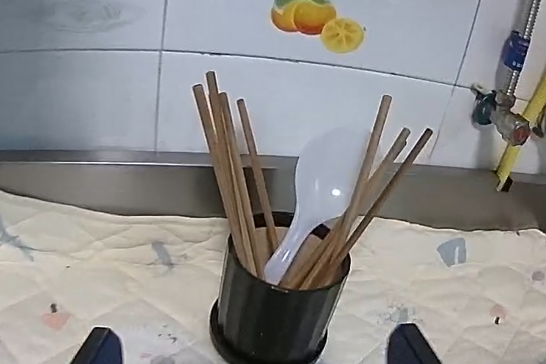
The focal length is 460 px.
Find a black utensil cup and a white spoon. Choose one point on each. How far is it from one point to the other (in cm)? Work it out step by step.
Black utensil cup: pixel (266, 329), depth ≈ 35.9 cm
White spoon: pixel (323, 179), depth ≈ 39.5 cm
Offset in the image plane ≈ 13.3 cm
Depth offset = 39.5 − 35.9 = 3.6 cm
Distance = √(offset in the image plane² + depth offset²) = √(13.3² + 3.6²) = 13.8 cm
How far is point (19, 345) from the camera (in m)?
0.37
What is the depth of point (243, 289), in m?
0.35
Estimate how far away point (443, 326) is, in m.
0.47
